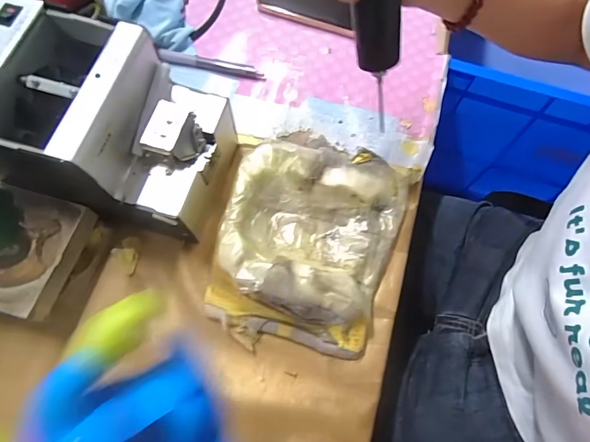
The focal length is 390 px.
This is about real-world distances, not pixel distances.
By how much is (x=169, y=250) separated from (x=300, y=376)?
17.4 cm

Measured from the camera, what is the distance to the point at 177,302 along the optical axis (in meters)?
0.373

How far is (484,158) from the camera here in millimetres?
668

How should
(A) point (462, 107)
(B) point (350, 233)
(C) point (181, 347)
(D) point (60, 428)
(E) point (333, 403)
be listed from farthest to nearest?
1. (A) point (462, 107)
2. (B) point (350, 233)
3. (E) point (333, 403)
4. (C) point (181, 347)
5. (D) point (60, 428)

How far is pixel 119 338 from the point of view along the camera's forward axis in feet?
0.571

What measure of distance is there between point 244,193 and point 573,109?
0.484 m

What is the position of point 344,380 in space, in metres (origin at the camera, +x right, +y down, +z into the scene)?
(0.046, 0.145, 0.350)

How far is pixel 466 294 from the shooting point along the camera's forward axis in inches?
17.48

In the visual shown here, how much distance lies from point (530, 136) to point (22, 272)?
67.2 cm

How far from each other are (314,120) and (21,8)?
0.274m

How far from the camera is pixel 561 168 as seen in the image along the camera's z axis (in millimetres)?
628

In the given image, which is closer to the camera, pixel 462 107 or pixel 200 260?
pixel 200 260

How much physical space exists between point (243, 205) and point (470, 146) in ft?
1.520

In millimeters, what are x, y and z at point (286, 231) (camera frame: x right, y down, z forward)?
(-7, 10, 382)

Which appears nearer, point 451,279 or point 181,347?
point 181,347

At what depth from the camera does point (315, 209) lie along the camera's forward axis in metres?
0.388

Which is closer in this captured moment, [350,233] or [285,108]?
[350,233]

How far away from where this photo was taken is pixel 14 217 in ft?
1.135

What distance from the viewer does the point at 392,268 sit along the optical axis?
387 mm

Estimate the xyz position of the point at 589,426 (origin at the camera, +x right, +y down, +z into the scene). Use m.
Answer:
(0.171, 0.119, 0.216)

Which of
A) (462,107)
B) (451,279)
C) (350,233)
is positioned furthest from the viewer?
(462,107)

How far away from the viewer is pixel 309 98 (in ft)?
1.495

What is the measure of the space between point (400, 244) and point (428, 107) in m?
0.174
